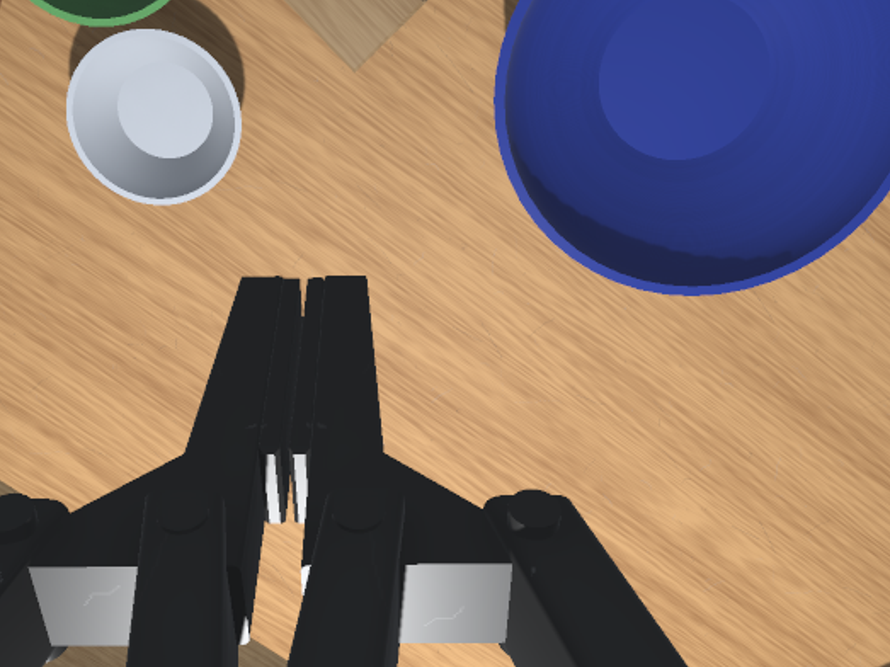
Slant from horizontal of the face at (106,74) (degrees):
54
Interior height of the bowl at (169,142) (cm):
2.0
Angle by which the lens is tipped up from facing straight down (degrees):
23
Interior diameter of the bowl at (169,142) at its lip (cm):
7.5
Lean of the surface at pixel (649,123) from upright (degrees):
90
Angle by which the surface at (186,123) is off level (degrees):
0
